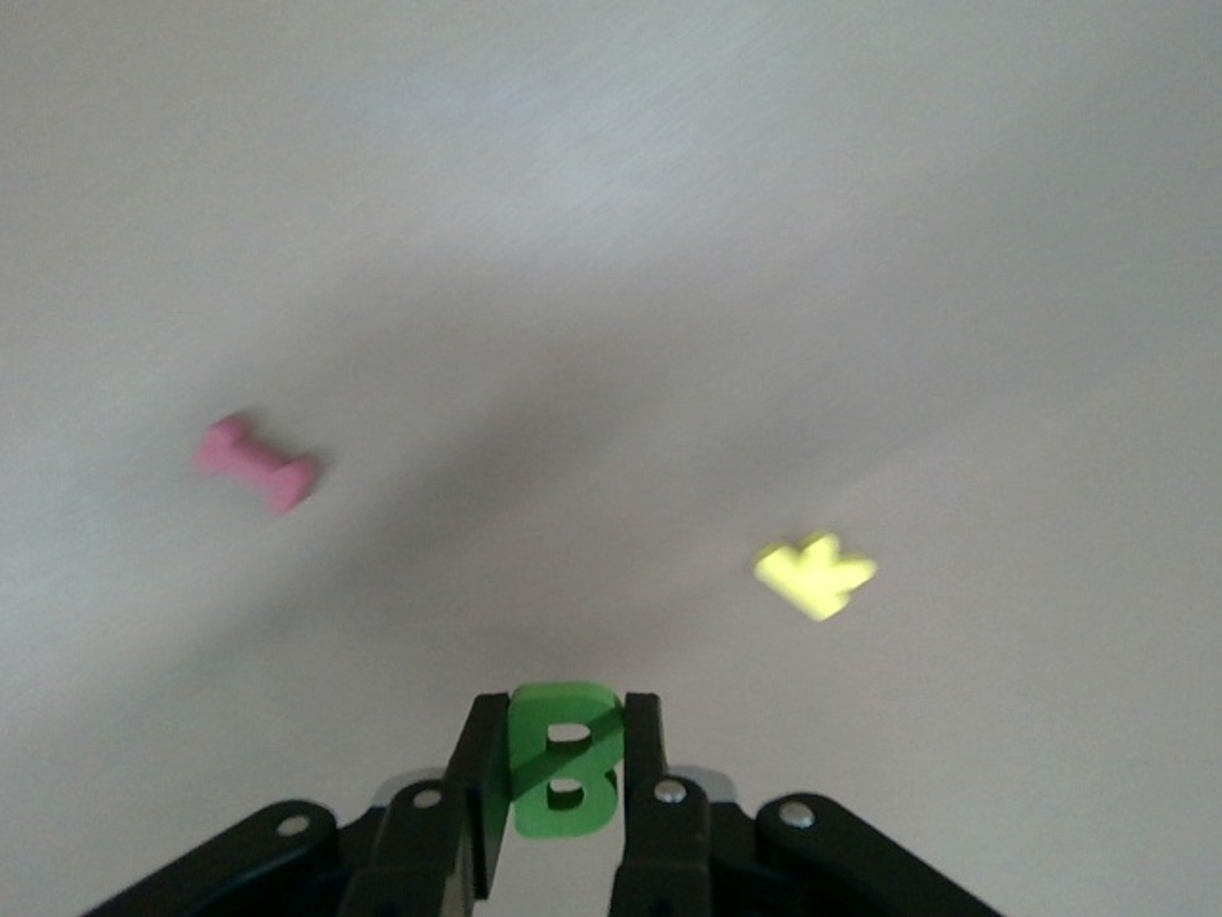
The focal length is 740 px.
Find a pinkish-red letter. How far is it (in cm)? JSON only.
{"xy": [256, 465], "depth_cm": 22.2}
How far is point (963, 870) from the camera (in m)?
0.28
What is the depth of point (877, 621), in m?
0.25
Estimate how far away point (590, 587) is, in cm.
23.9
